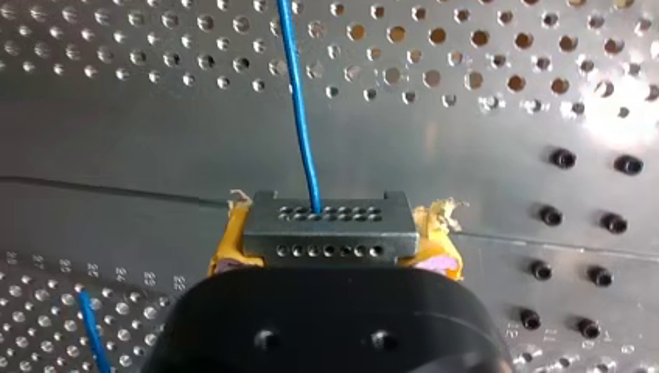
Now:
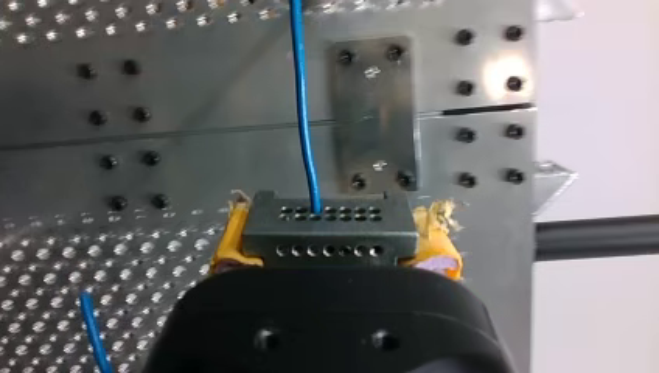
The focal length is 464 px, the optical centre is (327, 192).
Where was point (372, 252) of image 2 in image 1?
moved
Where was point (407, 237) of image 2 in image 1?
moved
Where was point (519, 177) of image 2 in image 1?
out of view
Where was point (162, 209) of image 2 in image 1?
[585, 339]
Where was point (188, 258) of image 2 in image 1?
out of view
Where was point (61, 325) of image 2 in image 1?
out of view
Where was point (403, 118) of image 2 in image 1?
out of view
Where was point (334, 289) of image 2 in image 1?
on the gripper
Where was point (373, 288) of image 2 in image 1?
on the gripper
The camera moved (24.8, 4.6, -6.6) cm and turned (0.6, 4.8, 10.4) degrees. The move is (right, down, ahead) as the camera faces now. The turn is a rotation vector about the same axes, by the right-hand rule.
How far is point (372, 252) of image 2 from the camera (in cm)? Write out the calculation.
Same point in image 1: it moved, so can't triangulate
Estimated depth ≈ 11.5 cm
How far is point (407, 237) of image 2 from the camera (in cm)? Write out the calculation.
Same point in image 1: it moved, so can't triangulate
Estimated depth ≈ 11.3 cm
